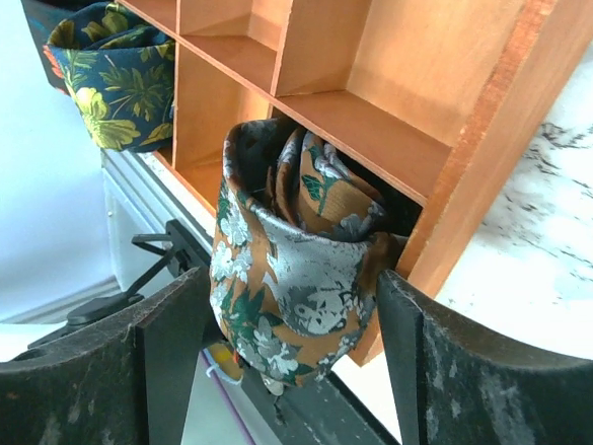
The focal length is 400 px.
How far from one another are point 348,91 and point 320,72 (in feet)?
0.071

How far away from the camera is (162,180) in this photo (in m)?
0.412

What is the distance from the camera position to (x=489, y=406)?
5.8 centimetres

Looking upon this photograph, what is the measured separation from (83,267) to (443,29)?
61.2 cm

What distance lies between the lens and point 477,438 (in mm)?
64

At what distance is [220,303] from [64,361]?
100 millimetres

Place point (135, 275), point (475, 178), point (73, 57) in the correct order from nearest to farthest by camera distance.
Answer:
point (475, 178), point (73, 57), point (135, 275)

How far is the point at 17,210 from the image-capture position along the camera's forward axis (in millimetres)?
489

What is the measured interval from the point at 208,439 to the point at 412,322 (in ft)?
1.741

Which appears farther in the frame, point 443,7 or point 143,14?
point 143,14

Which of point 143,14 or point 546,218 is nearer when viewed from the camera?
point 546,218

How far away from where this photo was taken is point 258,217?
0.442ft

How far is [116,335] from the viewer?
8.8 cm

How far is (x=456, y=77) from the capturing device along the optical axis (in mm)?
156

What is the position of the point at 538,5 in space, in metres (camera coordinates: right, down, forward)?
(0.057, -0.051, 0.091)

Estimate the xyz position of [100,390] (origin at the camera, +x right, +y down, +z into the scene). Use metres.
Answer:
(-0.037, 0.032, 0.074)

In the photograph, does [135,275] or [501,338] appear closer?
[501,338]

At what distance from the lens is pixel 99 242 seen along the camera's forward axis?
603 millimetres

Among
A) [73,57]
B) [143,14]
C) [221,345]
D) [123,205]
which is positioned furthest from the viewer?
[123,205]

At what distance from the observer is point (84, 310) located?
28.6cm

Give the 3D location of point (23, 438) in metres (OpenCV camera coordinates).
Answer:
(-0.040, 0.032, 0.058)

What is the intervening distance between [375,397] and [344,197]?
0.172 m

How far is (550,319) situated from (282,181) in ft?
0.397
